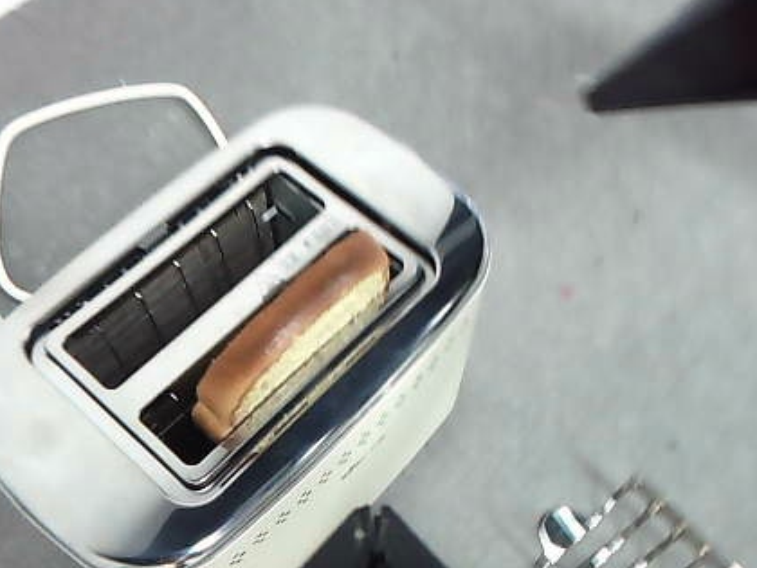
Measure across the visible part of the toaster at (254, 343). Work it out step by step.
Physical size ≈ 24.8 cm
Edges: (51, 538), (435, 172)
Size in pixels = √((435 − 51)² + (538 − 172)²) = 530 px
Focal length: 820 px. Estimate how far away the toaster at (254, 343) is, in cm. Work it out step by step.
Distance from the camera = focal length × physical size / size in pixels = 820 × 24.8 / 530 = 38.4 cm
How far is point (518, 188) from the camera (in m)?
0.64
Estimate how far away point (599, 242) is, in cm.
61.7
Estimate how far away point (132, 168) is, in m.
0.64
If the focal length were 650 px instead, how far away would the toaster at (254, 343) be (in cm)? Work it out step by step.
Distance from the camera = focal length × physical size / size in pixels = 650 × 24.8 / 530 = 30.4 cm
